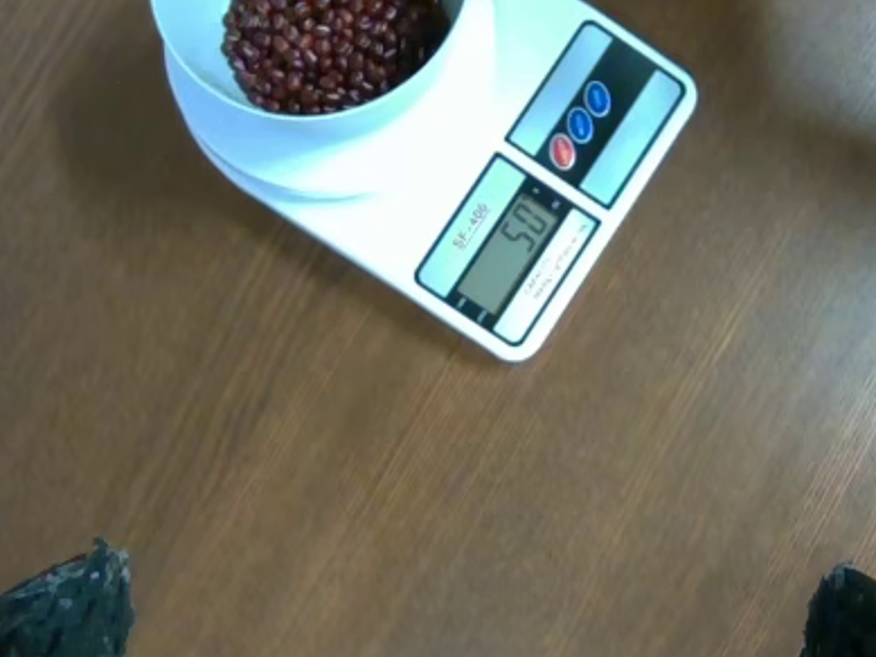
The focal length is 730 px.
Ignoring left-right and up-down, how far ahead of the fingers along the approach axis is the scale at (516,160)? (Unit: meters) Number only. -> 0.253
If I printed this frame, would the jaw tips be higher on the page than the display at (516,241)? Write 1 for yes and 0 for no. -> 0
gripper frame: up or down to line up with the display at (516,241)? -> down
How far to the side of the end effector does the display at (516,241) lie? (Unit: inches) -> right 0.6
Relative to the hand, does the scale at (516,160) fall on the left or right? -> right
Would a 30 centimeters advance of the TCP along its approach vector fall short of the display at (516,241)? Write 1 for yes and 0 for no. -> 0
